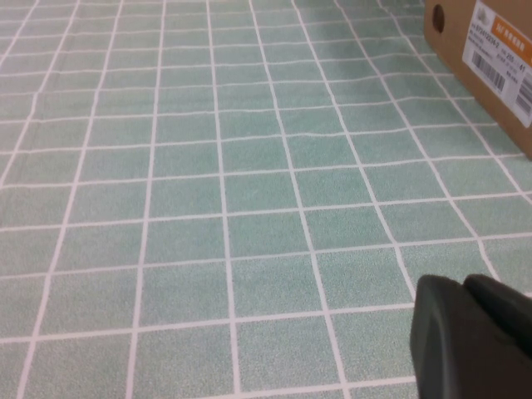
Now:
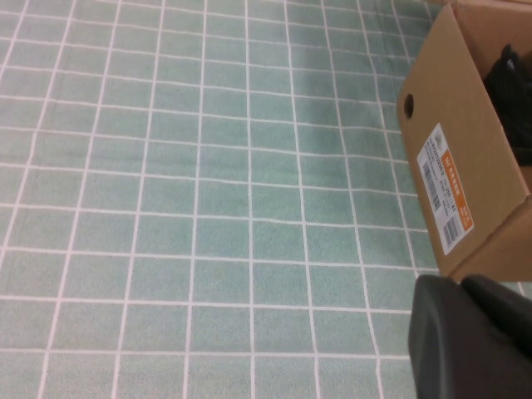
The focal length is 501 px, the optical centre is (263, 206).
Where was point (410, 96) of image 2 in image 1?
[437, 6]
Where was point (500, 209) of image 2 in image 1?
out of view
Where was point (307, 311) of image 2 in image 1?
[371, 207]
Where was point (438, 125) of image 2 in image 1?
[477, 3]
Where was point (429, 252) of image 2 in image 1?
[506, 140]
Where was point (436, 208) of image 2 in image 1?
[501, 87]
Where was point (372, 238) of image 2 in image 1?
[433, 136]
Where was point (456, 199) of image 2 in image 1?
[523, 55]
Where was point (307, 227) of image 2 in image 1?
[352, 136]
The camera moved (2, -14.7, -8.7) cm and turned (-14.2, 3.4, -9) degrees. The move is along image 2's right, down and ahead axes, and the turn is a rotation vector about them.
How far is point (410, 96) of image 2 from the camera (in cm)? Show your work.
Match in image 1: (437, 6)
Lens distortion: small
With the camera's turn undone = (437, 6) rotated by (14.2, -3.4, 9) degrees = (468, -117)
Shift in y = -117 - 96 = -213 px
Pixels from centre = -117 - 206 = -323 px
Depth = (focal length * move down - pixels from centre * move ahead) / shift = (501 * (-14.7) - (-323) * (-8.7)) / (-213) = (-7364.7 - 2810.1) / (-213) = -10174.8 / (-213) = 47.8 cm
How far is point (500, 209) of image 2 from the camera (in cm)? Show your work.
Match in image 1: out of view, so can't triangulate
Estimated depth ~ 34.6 cm
